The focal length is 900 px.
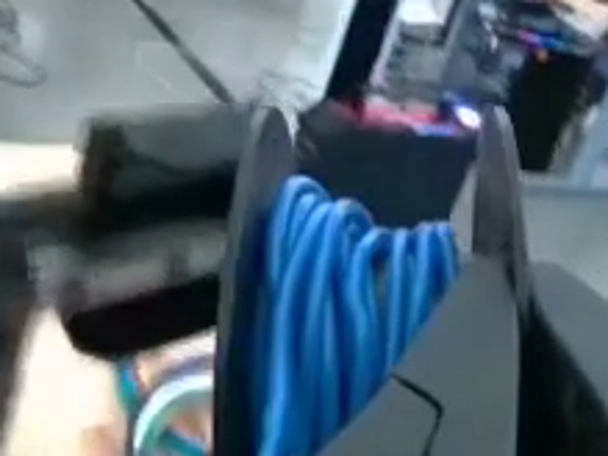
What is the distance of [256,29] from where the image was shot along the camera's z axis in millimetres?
3927

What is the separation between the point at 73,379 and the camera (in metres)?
0.535

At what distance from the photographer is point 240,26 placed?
12.798 ft

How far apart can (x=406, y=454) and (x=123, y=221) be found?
0.107 meters

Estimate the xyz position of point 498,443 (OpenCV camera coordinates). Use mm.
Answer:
(14, 15, 63)

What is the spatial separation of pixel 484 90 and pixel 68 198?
349.5 cm

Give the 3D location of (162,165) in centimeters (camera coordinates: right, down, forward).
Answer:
(-2.3, -1.1, 15.1)

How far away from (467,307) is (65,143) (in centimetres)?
255.4

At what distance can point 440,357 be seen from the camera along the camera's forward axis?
3.01 inches

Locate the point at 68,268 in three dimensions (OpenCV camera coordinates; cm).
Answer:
(-3.8, 0.6, 15.5)

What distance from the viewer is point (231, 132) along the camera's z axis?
6.33 inches

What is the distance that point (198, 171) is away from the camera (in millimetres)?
153

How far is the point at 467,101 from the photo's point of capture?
3.403 metres

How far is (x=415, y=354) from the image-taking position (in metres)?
0.078

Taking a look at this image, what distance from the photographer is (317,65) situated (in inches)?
147.90

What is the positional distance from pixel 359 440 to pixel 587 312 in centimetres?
3.1
